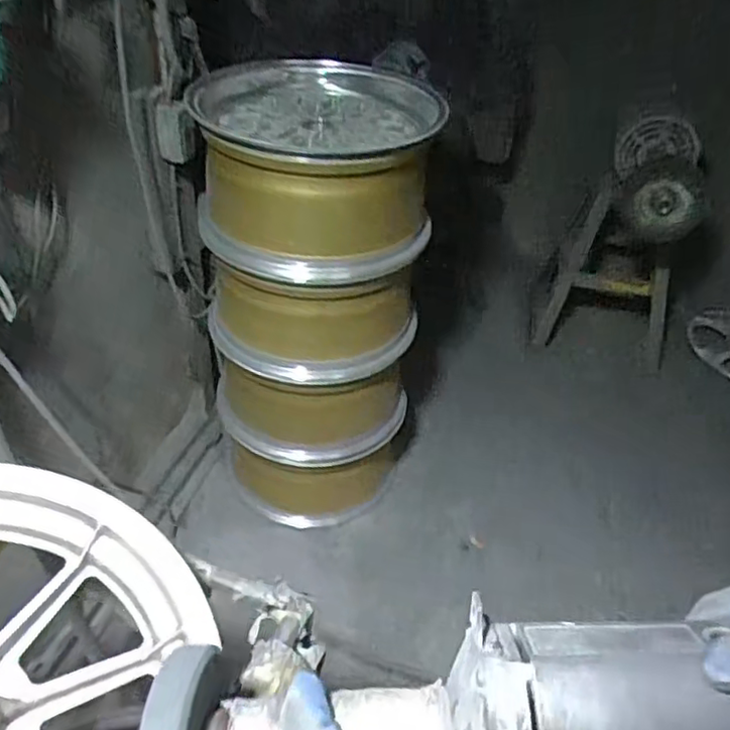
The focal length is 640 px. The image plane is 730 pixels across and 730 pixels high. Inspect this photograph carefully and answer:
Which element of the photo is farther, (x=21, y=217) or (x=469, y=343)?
(x=469, y=343)

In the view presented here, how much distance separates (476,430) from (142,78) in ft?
4.322

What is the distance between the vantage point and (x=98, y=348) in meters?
1.451

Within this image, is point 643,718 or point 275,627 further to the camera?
point 275,627

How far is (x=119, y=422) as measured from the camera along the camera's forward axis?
153.2cm

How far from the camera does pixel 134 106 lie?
1.209 meters

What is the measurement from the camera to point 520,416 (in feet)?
6.801

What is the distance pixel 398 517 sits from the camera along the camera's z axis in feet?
5.692

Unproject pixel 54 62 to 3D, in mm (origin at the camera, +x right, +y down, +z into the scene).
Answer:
(-488, -477, 1002)

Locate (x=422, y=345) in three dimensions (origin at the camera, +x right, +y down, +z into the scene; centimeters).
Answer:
(16.5, -5.6, 181.7)

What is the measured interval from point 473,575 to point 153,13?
151.7 cm

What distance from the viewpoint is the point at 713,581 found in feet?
7.751

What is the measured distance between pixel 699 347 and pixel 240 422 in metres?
1.793

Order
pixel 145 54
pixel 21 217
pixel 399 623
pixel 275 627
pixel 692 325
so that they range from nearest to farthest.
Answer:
pixel 275 627 → pixel 21 217 → pixel 145 54 → pixel 399 623 → pixel 692 325

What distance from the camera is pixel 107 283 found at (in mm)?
1391

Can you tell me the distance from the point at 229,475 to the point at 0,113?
1.081 metres

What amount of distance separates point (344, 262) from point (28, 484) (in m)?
0.727

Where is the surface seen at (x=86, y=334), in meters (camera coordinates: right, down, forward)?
(-0.615, -0.068, 1.405)

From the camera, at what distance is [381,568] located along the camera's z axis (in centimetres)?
168.7

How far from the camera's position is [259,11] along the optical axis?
1864 mm

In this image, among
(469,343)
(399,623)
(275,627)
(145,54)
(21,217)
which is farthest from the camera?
(469,343)

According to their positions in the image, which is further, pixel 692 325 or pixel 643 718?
pixel 692 325

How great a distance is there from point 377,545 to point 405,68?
4.459 feet
